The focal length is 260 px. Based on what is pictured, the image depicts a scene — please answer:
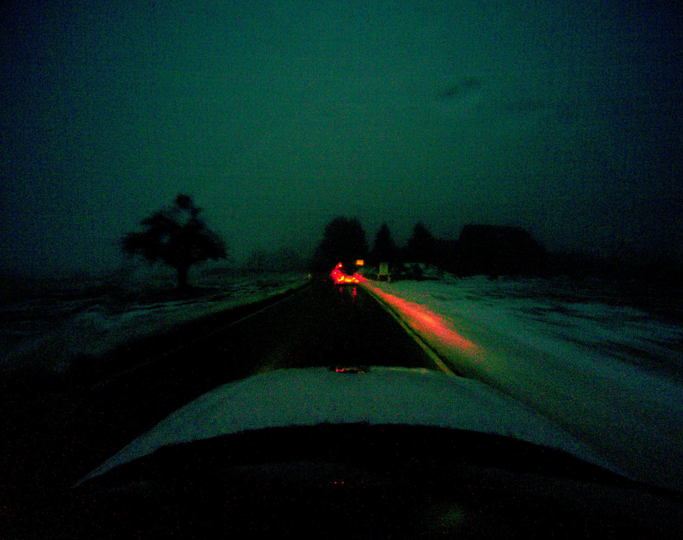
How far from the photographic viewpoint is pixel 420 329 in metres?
6.53

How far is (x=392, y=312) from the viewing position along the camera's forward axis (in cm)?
890

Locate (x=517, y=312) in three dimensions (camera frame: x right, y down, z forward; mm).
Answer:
(5832, 1460, 8694)

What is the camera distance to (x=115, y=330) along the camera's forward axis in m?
6.52

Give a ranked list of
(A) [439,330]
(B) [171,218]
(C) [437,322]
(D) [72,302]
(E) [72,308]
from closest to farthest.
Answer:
1. (A) [439,330]
2. (C) [437,322]
3. (E) [72,308]
4. (D) [72,302]
5. (B) [171,218]

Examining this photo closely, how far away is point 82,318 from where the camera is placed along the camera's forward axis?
9.17 meters

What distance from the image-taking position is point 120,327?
6.75 meters

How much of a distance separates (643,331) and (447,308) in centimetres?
468

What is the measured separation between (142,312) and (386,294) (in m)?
10.9

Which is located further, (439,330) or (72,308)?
(72,308)

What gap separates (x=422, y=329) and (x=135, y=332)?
6919 mm

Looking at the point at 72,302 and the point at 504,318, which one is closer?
the point at 504,318

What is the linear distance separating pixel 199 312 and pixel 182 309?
241 cm

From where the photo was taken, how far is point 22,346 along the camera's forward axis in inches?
228

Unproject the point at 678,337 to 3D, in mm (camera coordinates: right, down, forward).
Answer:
(7222, 1474, 5549)

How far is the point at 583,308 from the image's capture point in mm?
8905

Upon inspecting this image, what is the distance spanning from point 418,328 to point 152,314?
9.54 meters

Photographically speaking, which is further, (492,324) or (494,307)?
(494,307)

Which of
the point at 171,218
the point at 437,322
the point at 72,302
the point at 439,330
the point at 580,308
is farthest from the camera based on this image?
the point at 171,218

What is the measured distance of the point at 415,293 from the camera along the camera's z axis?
666 inches

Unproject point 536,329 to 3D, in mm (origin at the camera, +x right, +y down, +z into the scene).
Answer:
(4718, 1484, 6326)

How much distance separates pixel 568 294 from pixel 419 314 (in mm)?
12503

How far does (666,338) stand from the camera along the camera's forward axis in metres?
5.40
